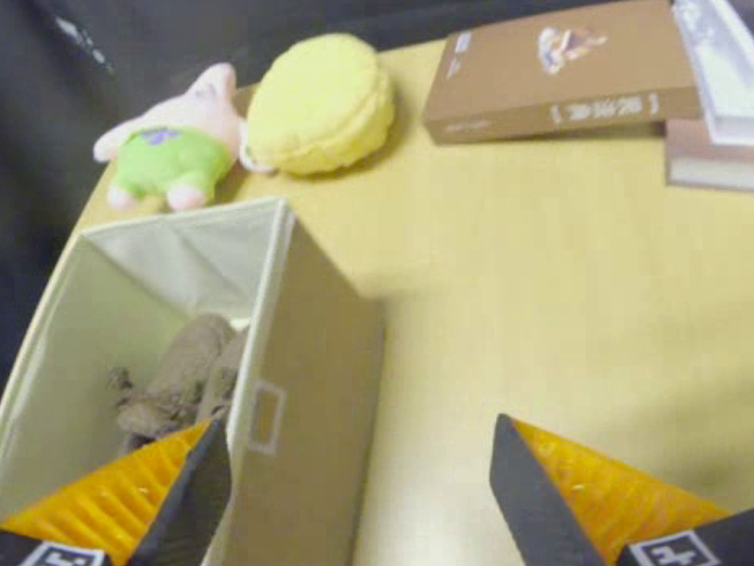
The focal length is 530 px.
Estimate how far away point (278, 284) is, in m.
0.284
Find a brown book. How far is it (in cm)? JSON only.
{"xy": [565, 70], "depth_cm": 47.1}
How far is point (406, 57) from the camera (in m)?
0.725
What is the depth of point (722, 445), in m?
0.264
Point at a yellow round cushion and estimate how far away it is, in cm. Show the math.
Position in the image: (320, 115)
Endpoints: (250, 104), (393, 104)
Size in pixels = 393 - 250 = 143 px
True size ~ 14.8 cm
Depth = focal length * true size / size in pixels = 530 * 14.8 / 143 = 54.9 cm
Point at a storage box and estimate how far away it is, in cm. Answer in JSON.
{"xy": [232, 261], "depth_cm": 38.5}
